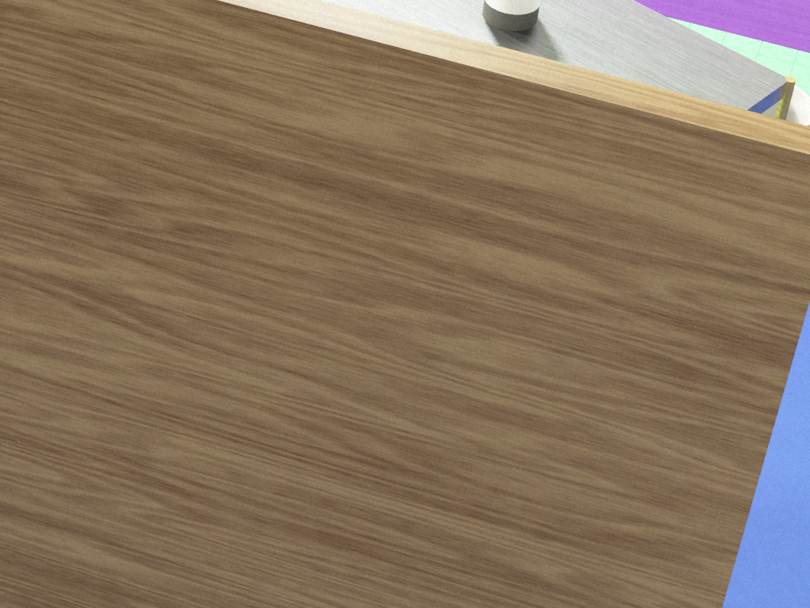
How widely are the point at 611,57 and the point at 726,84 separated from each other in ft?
0.294

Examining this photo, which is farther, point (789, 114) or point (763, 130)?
point (789, 114)

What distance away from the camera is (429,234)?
0.954 m

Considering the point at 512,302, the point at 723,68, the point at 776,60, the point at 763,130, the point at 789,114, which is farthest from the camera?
the point at 776,60

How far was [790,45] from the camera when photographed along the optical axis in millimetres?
3440

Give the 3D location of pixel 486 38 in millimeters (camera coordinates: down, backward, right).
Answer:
(-204, -1655, 62)

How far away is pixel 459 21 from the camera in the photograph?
5.477 feet

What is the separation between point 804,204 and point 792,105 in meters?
0.955

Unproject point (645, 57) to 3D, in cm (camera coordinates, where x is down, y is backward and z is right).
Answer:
(-18.9, -165.7, 18.4)

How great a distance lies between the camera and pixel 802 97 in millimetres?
1804

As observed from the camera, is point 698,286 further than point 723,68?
No

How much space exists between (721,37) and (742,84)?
0.436 m

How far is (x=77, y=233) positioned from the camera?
1019mm

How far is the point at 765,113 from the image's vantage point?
183.8cm

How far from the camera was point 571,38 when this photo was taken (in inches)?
65.63

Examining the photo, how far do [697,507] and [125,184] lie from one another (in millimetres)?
304

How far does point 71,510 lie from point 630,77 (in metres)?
0.666

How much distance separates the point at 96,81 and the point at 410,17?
731 mm

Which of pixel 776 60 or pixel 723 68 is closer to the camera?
pixel 723 68

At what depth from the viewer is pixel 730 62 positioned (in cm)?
166.4

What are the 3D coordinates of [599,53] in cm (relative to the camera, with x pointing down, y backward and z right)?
(-19.2, -165.5, 15.0)

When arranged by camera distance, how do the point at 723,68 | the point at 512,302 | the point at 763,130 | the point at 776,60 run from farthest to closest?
the point at 776,60
the point at 723,68
the point at 512,302
the point at 763,130

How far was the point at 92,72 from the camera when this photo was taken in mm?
958
